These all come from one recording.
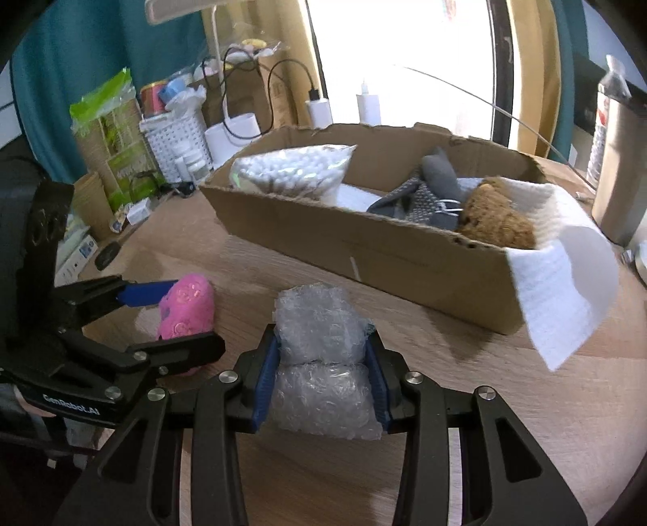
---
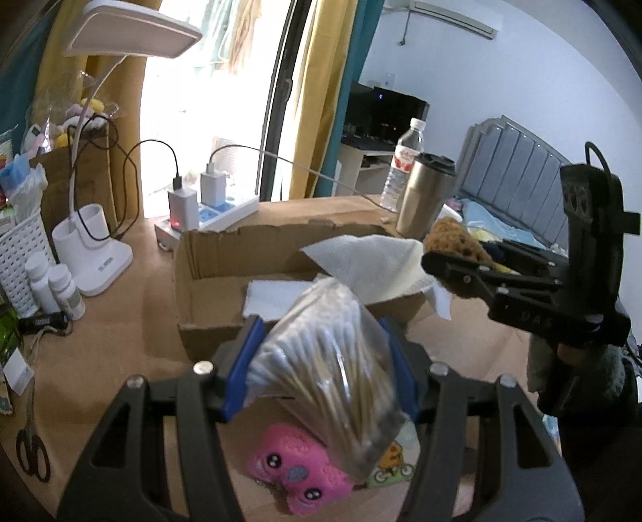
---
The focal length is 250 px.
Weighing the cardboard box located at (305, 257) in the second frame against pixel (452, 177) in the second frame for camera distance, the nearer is the cardboard box located at (305, 257) in the second frame.
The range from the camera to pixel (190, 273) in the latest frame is 252 mm.
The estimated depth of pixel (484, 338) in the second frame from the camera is 281 mm.
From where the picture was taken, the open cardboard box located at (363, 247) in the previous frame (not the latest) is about 130 mm away.
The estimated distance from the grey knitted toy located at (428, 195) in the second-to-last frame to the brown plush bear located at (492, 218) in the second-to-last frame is 48 mm.
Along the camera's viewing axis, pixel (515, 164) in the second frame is 1498 mm out.
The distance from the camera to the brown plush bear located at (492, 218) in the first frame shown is 113 mm.
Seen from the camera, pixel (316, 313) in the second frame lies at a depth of 105 mm.
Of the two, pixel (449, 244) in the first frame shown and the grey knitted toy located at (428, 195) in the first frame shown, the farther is the grey knitted toy located at (428, 195) in the first frame shown.
